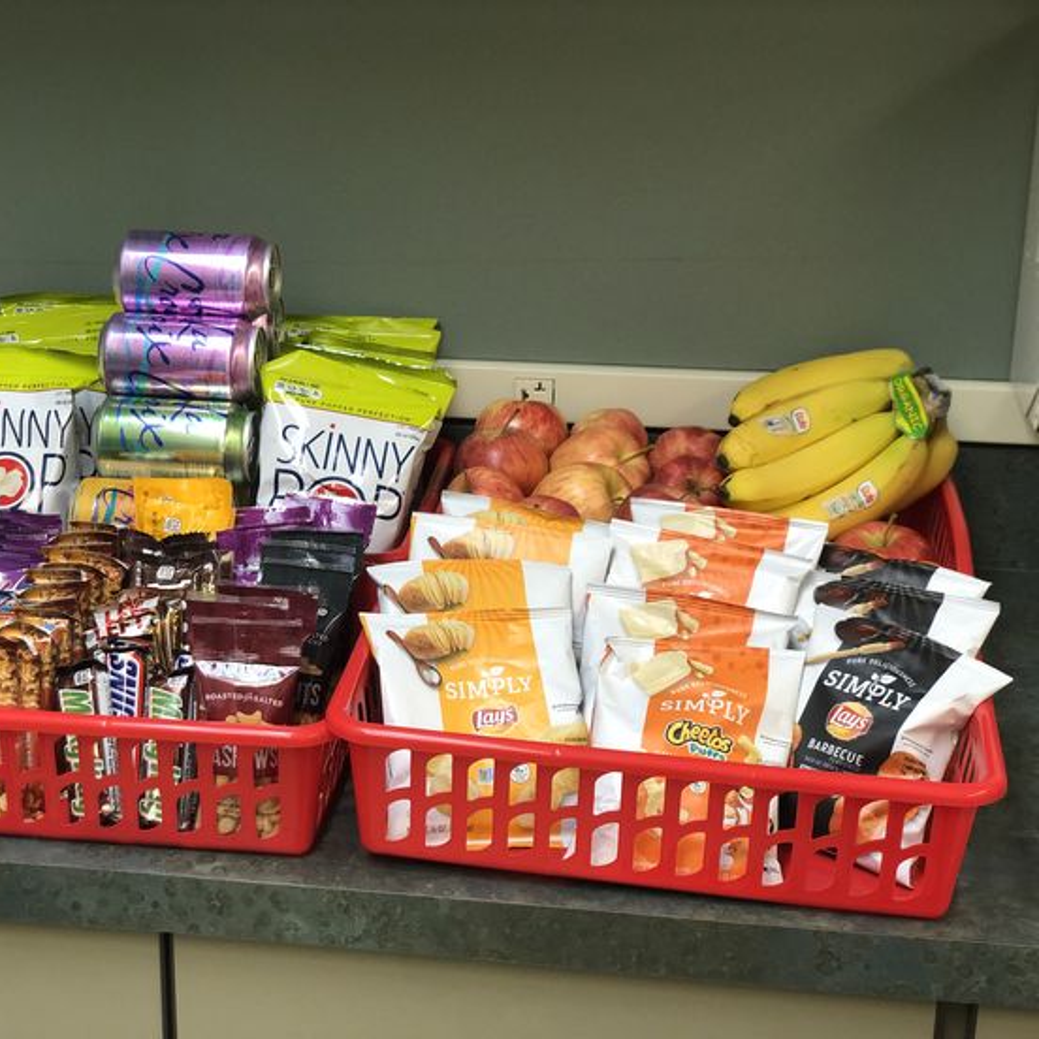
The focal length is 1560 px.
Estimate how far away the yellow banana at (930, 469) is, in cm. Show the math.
Edges: (944, 423), (902, 510)
True size ≈ 10.6 cm
Apparent size = √((944 − 902)² + (510 − 423)²) = 97 px
Distance = focal length × true size / apparent size = 1560 × 10.6 / 97 = 170.5 cm
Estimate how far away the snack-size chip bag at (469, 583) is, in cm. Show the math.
Edges: (375, 586), (572, 586)
True size ≈ 17.3 cm
Apparent size = 572 − 375 = 197 px
Distance = focal length × true size / apparent size = 1560 × 17.3 / 197 = 137.0 cm
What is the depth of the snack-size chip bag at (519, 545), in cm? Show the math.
Edges: (409, 555), (607, 574)
True size ≈ 18.7 cm
Apparent size = √((607 − 409)² + (574 − 555)²) = 199 px
Distance = focal length × true size / apparent size = 1560 × 18.7 / 199 = 146.6 cm
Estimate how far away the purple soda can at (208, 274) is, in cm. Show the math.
Edges: (115, 270), (281, 278)
True size ≈ 17.7 cm
Apparent size = √((281 − 115)² + (278 − 270)²) = 166 px
Distance = focal length × true size / apparent size = 1560 × 17.7 / 166 = 166.3 cm
